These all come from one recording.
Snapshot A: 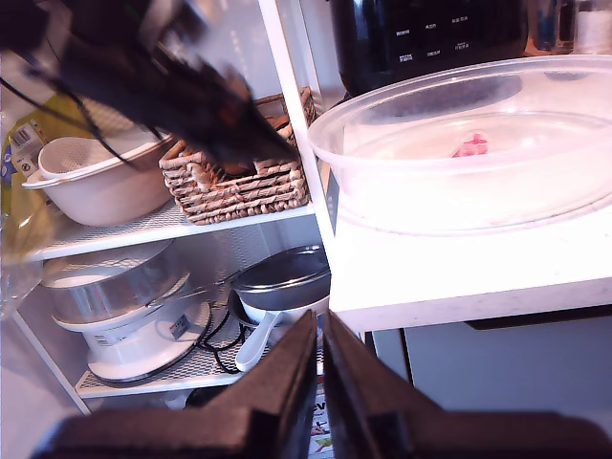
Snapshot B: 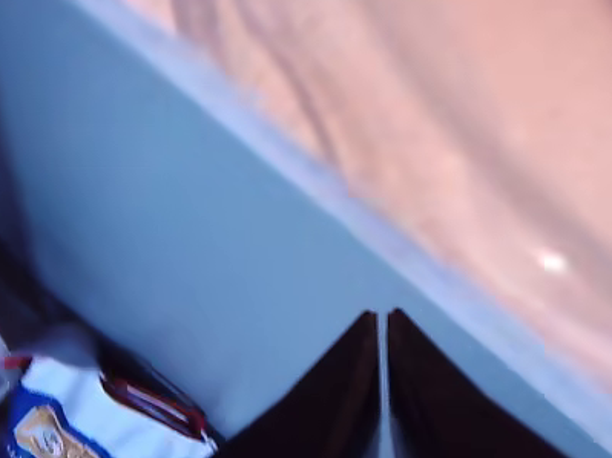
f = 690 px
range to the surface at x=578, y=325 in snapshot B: 17.7 cm
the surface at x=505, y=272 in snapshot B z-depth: 17.8 cm
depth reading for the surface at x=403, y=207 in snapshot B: 18.0 cm
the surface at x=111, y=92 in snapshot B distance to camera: 21.2 cm
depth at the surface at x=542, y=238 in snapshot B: 18.5 cm
